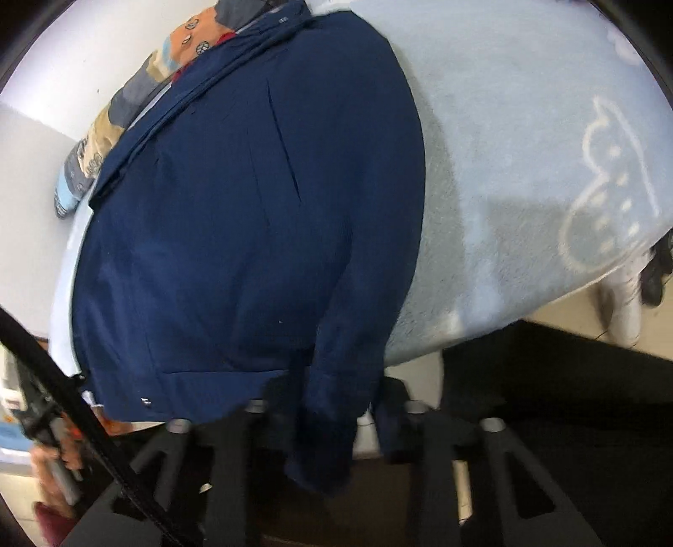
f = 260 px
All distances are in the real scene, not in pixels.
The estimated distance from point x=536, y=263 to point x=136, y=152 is 47.9 cm.
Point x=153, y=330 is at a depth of 16.5 cm.
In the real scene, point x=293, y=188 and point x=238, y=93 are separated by 14.0 cm, point to point.
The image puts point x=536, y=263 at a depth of 9.5 cm.
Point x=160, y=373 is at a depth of 17.2 cm.
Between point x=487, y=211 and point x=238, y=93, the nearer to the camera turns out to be point x=487, y=211.
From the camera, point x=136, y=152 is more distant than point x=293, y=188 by 14.3 cm.
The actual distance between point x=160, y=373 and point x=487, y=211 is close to 25.0 cm.
